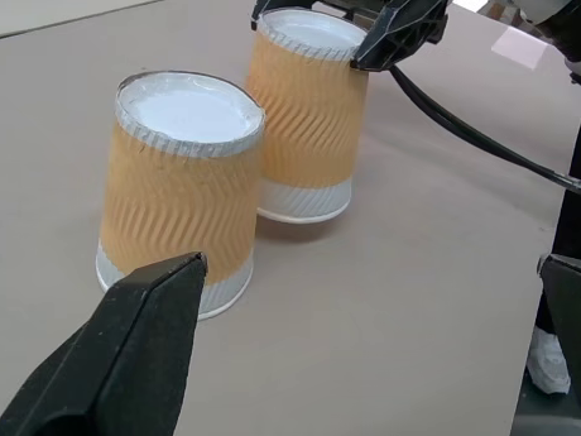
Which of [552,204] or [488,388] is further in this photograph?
[552,204]

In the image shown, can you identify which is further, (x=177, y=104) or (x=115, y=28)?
(x=115, y=28)

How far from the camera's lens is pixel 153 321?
7.6cm

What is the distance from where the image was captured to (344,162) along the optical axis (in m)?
0.253

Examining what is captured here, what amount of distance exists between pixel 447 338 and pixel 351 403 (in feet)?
0.214

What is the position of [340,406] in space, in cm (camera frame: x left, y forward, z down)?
(-2.0, 19.3, 7.5)

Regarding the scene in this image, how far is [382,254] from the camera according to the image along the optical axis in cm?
26.9

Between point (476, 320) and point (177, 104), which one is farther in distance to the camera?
point (476, 320)

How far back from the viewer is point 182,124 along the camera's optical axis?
178 millimetres

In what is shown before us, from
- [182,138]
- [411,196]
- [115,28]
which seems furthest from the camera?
[115,28]

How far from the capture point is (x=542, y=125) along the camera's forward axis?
0.434 meters

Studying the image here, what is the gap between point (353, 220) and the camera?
286mm

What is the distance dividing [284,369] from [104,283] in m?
0.084

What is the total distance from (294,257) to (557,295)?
0.169 meters

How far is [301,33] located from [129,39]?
0.725 ft

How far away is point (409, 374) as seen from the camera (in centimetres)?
21.2

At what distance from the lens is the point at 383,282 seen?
9.93 inches

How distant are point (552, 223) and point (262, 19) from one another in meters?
0.227

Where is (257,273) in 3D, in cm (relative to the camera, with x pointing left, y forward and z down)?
(1.6, 24.0, 2.7)

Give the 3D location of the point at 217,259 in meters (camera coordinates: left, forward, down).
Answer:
(0.029, 0.207, 0.017)

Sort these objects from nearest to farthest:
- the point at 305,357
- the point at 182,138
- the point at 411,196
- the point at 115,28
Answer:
the point at 182,138
the point at 305,357
the point at 411,196
the point at 115,28

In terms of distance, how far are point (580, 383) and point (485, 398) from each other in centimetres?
14.2

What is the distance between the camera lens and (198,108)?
188mm
